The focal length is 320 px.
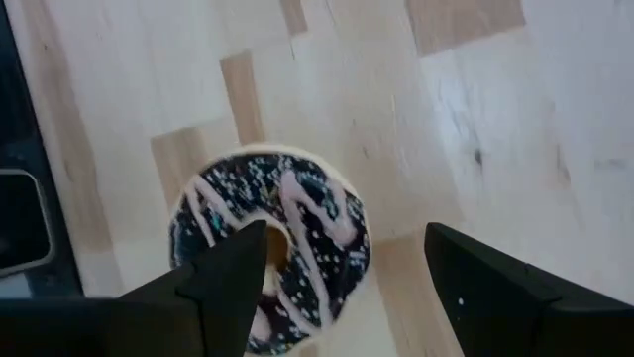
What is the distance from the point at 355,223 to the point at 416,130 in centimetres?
5.2

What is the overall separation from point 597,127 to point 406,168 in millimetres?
78

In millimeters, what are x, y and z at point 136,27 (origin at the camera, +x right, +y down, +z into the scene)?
(-86, -72, 151)

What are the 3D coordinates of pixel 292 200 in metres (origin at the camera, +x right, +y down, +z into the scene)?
(-0.009, 0.008, 0.115)

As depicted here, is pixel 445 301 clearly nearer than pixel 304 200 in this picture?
Yes

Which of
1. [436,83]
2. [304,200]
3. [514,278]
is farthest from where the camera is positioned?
[436,83]

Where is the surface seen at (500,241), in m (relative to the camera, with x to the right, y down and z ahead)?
(0.077, 0.026, 0.134)

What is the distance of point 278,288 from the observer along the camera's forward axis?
117 mm

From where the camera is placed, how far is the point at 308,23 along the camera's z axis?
0.14 m

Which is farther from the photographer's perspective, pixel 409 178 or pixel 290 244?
pixel 409 178

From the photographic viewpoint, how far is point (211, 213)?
119 millimetres

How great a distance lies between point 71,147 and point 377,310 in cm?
16.4

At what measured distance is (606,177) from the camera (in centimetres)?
13.0

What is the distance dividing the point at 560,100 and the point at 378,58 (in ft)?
0.25

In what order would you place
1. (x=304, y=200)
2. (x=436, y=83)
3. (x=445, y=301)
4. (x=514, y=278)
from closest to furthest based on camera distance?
(x=514, y=278), (x=445, y=301), (x=304, y=200), (x=436, y=83)

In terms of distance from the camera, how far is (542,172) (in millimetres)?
132

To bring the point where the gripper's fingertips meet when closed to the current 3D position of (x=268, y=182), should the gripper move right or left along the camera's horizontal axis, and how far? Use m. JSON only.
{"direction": "left", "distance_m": 0.028}

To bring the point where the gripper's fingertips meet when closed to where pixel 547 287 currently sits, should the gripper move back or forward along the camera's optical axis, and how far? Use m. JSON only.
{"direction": "back", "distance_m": 0.046}

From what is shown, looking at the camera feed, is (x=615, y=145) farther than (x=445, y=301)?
Yes

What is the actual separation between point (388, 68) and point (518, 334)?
0.357 feet

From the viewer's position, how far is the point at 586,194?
0.428 ft

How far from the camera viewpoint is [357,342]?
5.56 inches

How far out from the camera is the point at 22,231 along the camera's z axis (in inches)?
5.24

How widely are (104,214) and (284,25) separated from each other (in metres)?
0.12

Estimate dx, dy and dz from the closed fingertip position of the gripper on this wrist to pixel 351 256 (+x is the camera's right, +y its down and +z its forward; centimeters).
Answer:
(0.1, 0.9, 0.4)

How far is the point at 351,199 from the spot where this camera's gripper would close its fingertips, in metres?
0.01

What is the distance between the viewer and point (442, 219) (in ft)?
0.45
